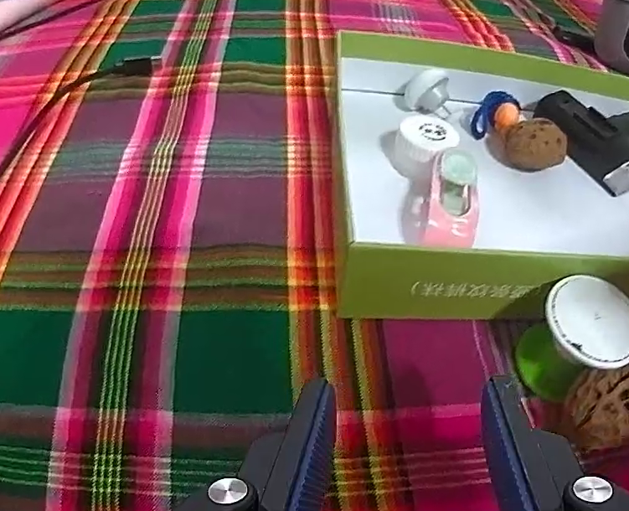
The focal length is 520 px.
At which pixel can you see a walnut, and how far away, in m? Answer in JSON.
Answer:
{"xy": [613, 408], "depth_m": 0.123}

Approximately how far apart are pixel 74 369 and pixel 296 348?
74 millimetres

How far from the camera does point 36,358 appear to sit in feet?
0.506

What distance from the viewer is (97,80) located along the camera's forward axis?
0.858 feet

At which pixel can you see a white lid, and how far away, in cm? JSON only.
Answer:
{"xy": [585, 332], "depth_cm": 13.5}

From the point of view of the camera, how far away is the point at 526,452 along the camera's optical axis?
83 mm

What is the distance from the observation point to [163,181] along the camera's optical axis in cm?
21.1

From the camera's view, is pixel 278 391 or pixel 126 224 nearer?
pixel 278 391

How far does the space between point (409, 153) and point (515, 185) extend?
0.181 ft

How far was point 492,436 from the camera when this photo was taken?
0.098 m

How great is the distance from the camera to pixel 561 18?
40.1 centimetres

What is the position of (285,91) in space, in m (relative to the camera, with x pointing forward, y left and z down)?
(0.260, 0.017, -0.085)

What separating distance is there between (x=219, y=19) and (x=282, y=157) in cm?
15.8

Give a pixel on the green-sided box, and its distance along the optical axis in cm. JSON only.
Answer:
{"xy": [463, 283], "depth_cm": 15.4}

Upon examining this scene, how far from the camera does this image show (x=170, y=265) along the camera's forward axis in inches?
7.17

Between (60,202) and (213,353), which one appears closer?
(213,353)

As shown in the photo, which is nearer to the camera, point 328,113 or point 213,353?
point 213,353

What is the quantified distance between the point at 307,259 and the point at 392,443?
0.073 m

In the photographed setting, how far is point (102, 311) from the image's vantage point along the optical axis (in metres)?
0.168

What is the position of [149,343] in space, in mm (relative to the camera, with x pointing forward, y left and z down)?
(162, 55, 28)
